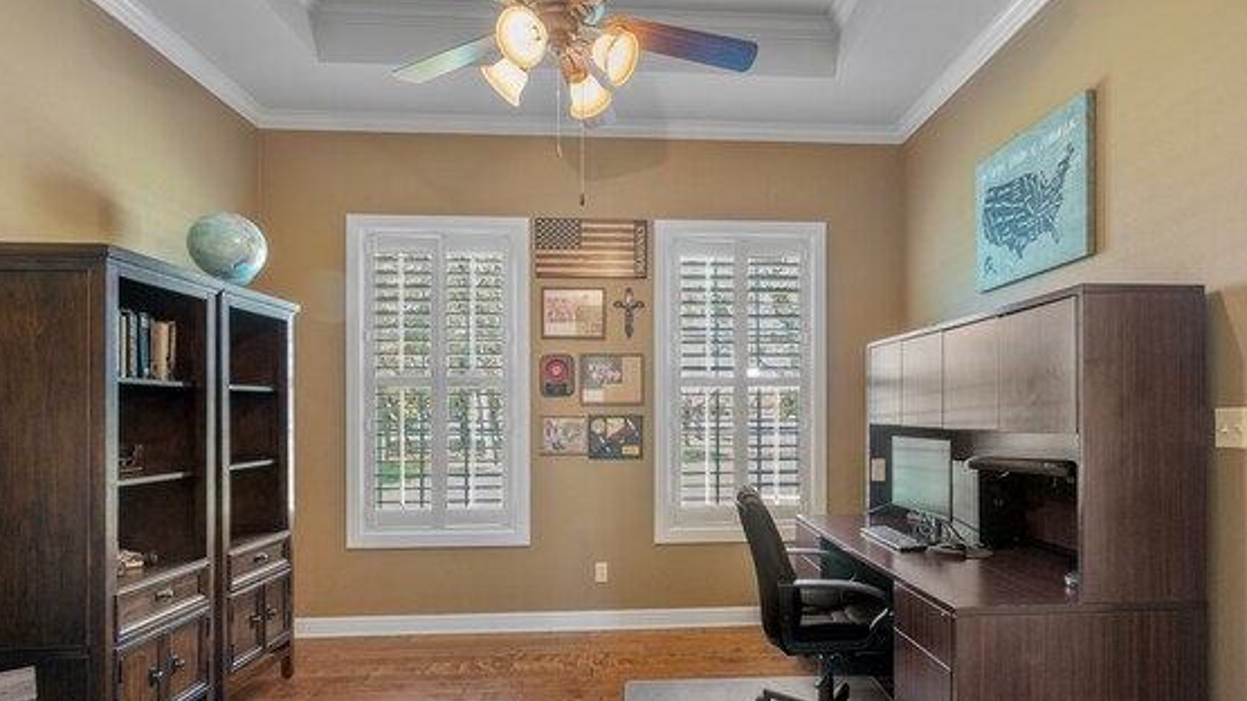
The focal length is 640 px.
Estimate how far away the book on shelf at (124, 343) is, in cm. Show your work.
Edges: (126, 308), (126, 378)
True size ≈ 25.0 cm
Size in pixels = 378 - 308 = 70 px
Depth = focal length * true size / size in pixels = 640 * 25.0 / 70 = 228.6 cm
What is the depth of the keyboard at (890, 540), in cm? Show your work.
Edges: (863, 527), (921, 550)
True size ≈ 26.7 cm
Size in pixels = sqrt((921 - 863)^2 + (550 - 527)^2) = 62 px
Depth = focal length * true size / size in pixels = 640 * 26.7 / 62 = 275.6 cm
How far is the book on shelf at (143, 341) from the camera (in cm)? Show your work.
Edges: (142, 312), (142, 379)
True size ≈ 25.3 cm
Size in pixels = 379 - 312 = 67 px
Depth = focal length * true size / size in pixels = 640 * 25.3 / 67 = 241.7 cm
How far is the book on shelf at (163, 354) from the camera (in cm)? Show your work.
Edges: (163, 320), (163, 381)
True size ≈ 23.7 cm
Size in pixels = 381 - 320 = 61 px
Depth = focal length * true size / size in pixels = 640 * 23.7 / 61 = 248.7 cm
